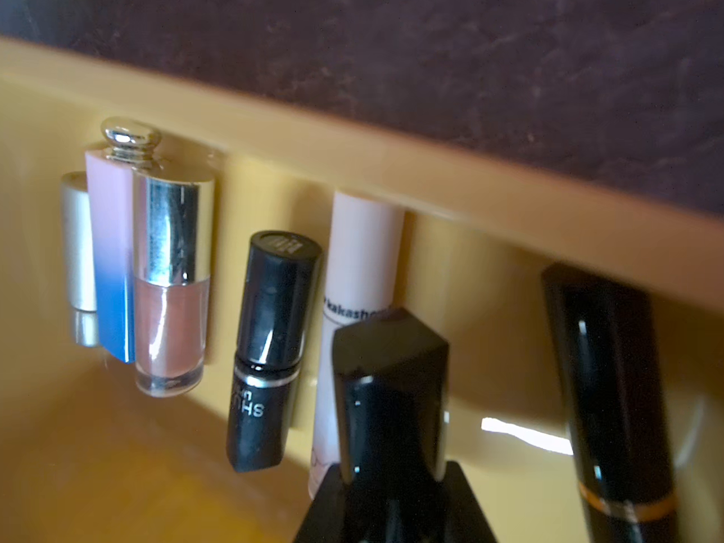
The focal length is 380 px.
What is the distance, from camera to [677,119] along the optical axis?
0.074 m

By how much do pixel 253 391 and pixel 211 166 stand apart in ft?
0.228

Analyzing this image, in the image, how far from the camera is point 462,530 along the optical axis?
71 millimetres

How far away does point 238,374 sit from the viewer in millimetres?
120

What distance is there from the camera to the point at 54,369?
17.1cm

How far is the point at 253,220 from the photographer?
128mm

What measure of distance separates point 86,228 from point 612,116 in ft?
0.545

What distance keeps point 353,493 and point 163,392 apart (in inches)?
3.99

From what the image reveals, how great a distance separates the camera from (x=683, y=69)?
71mm

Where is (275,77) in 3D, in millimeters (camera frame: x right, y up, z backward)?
(-25, 54, -116)

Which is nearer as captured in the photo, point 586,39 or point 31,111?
point 586,39

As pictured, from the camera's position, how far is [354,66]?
103 millimetres

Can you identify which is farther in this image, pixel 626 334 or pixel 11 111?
pixel 11 111

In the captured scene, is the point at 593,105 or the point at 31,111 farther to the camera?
the point at 31,111

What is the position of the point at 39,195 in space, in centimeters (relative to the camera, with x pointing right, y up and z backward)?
(-11.4, 2.5, -14.4)

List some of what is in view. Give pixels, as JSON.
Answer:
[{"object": "black lipstick", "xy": [389, 397]}]

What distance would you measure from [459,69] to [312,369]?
0.319ft

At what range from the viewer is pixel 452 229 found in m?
0.098
